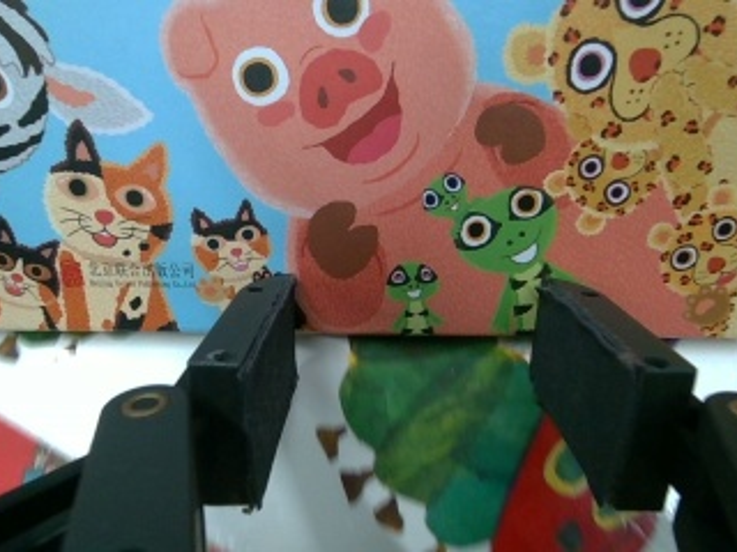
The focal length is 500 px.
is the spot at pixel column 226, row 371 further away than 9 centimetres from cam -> no
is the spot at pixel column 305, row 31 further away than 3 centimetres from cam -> yes
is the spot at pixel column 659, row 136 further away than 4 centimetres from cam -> yes
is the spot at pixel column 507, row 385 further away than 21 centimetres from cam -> no
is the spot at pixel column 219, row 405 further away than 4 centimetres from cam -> yes
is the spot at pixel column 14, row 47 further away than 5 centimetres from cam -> yes
